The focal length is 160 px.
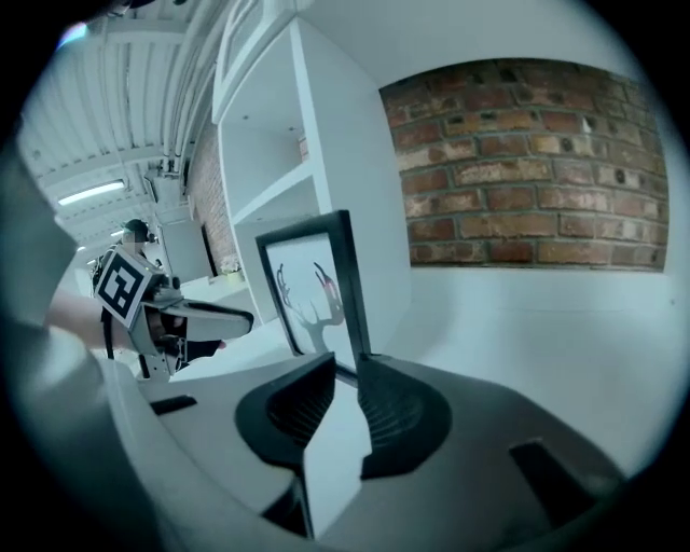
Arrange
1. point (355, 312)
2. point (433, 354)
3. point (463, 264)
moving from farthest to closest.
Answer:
point (463, 264), point (433, 354), point (355, 312)

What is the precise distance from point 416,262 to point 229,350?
19.48 inches

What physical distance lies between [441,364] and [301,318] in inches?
7.87

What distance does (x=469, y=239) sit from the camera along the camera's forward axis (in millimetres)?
319

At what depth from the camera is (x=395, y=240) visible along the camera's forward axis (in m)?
0.26

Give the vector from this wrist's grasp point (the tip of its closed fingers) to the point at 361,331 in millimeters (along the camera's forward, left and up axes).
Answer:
(43, -23, -5)

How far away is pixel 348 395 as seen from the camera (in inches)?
6.77

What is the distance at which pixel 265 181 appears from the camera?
0.34 metres

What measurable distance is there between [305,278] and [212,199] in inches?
70.50

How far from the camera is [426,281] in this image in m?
0.33

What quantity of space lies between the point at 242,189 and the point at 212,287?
3.620 ft

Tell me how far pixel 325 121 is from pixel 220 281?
146.9 centimetres

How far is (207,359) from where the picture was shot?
0.831 feet

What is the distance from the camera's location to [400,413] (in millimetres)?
68

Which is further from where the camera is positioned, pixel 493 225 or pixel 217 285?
pixel 217 285

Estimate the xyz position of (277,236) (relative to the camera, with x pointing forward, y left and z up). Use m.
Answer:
(0.177, 0.078, 0.040)

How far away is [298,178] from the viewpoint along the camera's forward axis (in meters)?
0.15

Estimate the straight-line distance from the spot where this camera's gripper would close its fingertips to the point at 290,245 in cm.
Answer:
11.5

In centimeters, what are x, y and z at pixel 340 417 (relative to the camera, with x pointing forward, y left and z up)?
(14.4, 0.5, -16.3)

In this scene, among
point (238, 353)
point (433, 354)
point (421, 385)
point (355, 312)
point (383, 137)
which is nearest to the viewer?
point (421, 385)

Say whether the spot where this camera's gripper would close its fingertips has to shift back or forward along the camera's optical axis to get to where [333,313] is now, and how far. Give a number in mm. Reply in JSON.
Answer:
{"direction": "forward", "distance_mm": 57}

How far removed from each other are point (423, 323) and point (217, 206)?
174.6cm

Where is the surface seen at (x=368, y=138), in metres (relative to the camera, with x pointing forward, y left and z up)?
(0.189, -0.032, 0.186)

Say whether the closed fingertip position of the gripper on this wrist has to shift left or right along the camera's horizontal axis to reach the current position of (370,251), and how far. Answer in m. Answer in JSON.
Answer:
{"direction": "right", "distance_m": 0.037}

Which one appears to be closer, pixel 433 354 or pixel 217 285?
pixel 433 354

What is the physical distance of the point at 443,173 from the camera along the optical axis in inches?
11.95
